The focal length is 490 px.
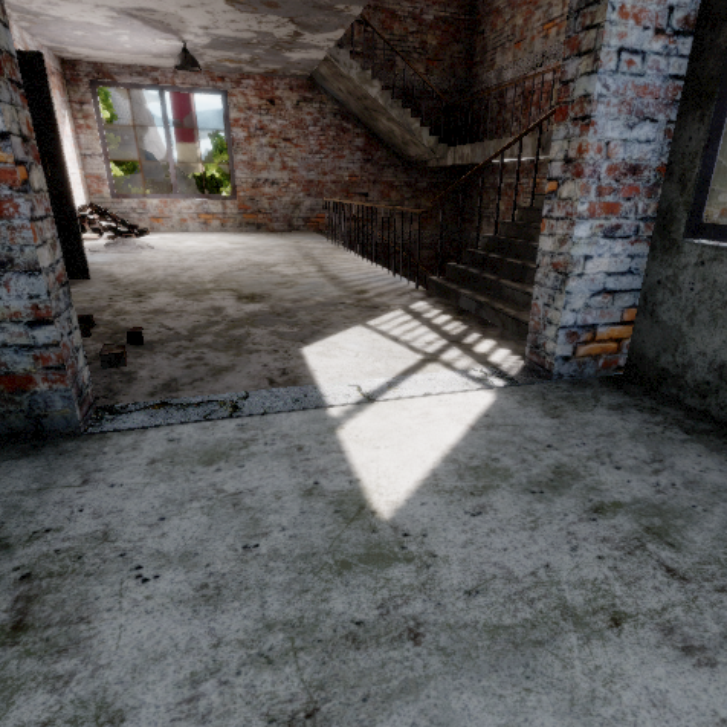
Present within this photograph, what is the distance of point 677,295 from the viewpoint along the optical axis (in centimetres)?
250

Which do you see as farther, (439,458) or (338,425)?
(338,425)

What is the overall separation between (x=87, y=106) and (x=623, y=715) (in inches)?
498

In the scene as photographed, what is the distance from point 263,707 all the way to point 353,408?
1.53 m

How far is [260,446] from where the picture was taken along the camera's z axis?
2101 mm

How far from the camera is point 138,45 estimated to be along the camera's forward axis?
8.92 m

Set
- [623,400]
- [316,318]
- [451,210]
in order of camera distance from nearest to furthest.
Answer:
[623,400] → [316,318] → [451,210]

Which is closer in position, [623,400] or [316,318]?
[623,400]

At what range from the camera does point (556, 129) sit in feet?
8.48

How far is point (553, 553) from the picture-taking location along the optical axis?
1.44 m

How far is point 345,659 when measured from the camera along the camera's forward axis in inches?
44.3

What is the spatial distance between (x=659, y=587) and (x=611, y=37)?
2336 mm

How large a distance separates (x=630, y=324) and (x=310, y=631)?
2.50m

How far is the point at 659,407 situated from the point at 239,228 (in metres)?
10.9

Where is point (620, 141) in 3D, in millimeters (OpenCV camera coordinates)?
(1287, -1102, 2408)

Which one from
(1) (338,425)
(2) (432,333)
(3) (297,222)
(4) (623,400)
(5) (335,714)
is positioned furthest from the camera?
(3) (297,222)

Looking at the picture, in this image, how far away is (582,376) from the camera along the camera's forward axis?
2.83 meters

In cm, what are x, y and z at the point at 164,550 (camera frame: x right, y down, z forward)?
(-60, 57, 150)

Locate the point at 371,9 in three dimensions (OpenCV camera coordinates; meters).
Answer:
(0.23, -7.70, 11.09)

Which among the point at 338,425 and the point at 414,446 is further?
the point at 338,425

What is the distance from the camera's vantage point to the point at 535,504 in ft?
5.49

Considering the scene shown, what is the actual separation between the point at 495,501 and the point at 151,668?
1.13 metres

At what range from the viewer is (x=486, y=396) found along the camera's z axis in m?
2.59
